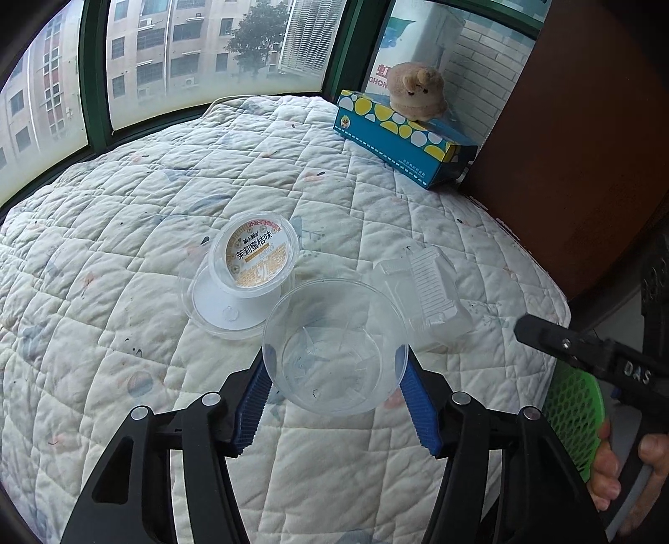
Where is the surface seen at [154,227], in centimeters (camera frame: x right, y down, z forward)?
(-19.1, -6.2, 22.2)

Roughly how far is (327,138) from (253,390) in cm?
43.7

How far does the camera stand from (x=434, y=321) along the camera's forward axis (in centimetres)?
18.6

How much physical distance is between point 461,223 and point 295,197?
23.8cm

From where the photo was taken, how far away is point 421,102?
276 millimetres

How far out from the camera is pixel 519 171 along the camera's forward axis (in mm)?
310

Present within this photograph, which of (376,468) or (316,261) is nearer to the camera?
(376,468)

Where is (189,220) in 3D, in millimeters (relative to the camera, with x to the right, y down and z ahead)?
(-153, -68, 236)

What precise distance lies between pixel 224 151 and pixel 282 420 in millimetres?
364

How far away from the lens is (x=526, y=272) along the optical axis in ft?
1.019

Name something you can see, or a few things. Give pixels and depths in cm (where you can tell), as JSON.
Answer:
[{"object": "orange printed label", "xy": [255, 255], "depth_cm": 19.3}, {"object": "clear round lid", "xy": [218, 309]}, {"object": "clear ribbed plastic tray", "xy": [426, 293]}, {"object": "tan plush toy", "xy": [415, 90], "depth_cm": 25.6}, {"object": "green-framed window", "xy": [94, 75]}, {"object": "clear round plastic cup", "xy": [334, 347]}]

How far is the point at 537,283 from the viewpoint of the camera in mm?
306

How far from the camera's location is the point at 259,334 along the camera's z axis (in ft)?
0.610

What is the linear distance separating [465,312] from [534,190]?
0.303 m

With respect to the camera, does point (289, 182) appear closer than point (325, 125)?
Yes

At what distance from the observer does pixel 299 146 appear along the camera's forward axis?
36.8 centimetres

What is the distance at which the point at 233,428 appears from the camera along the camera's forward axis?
0.216 ft

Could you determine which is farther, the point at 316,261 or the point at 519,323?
the point at 316,261
